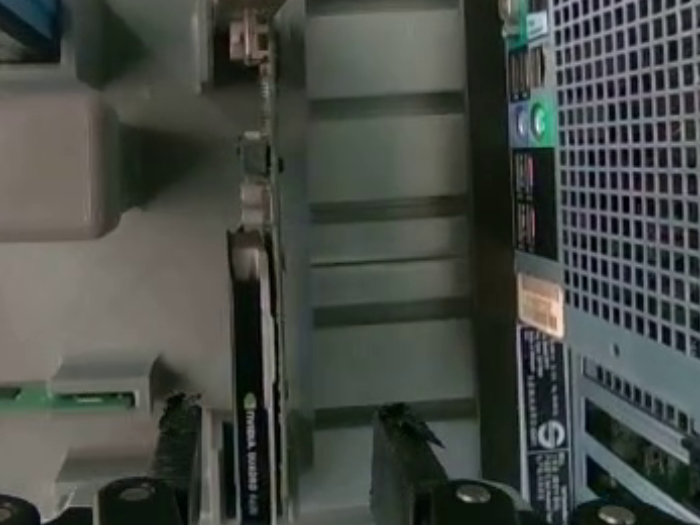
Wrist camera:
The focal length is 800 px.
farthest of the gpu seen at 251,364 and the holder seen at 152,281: The holder.
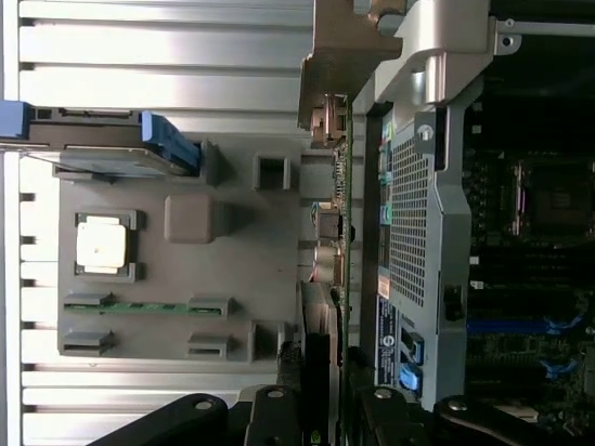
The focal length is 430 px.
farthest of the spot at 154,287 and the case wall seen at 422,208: The spot at 154,287.
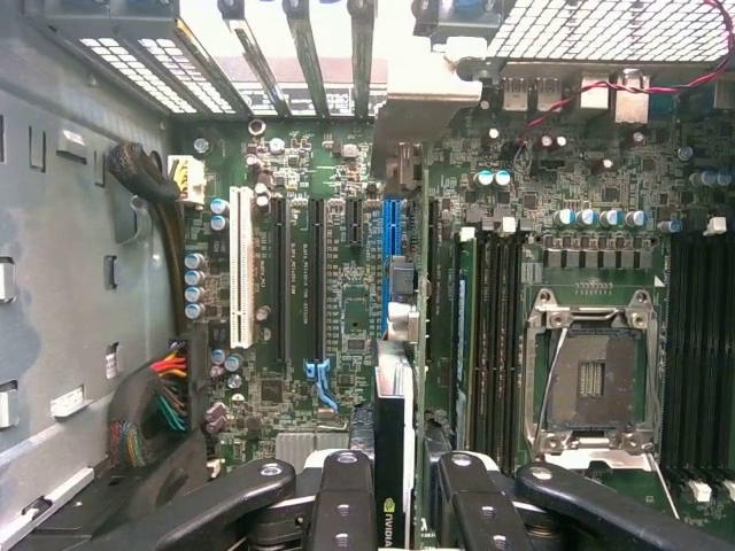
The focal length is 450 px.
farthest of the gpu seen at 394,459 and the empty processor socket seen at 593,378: The empty processor socket.
